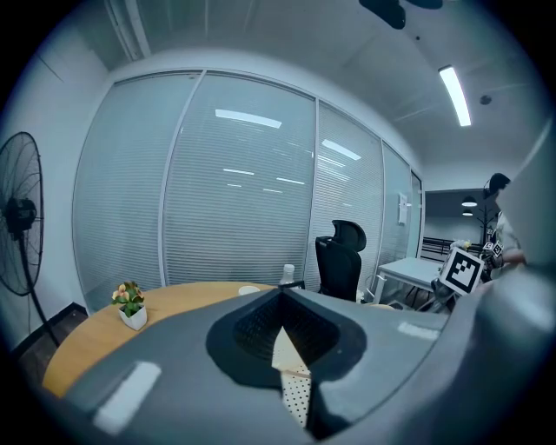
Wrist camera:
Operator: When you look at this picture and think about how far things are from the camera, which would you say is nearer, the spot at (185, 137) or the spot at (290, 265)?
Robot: spot at (290, 265)
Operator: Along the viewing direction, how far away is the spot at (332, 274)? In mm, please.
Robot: 751
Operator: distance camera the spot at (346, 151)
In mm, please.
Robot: 1109
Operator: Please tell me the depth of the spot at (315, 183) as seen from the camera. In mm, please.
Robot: 1005
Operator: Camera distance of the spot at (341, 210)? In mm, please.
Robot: 1117
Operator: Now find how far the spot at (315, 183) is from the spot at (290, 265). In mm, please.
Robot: 745
